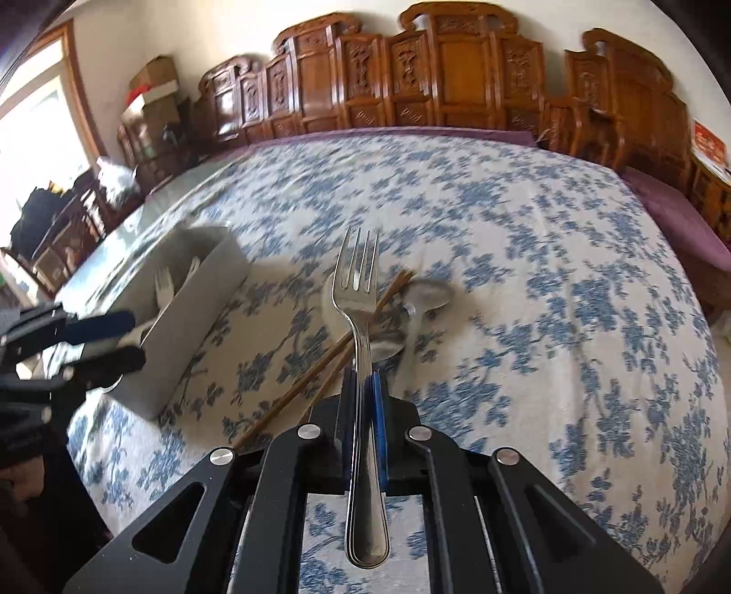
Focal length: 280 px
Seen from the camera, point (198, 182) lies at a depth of sixty-four centimetres.
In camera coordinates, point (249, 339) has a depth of twenty-three centimetres.
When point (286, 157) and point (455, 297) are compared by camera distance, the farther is point (286, 157).
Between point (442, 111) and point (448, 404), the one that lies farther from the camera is point (442, 111).
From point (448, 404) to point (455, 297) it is nine centimetres.
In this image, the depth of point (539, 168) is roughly thirty-eight centimetres.
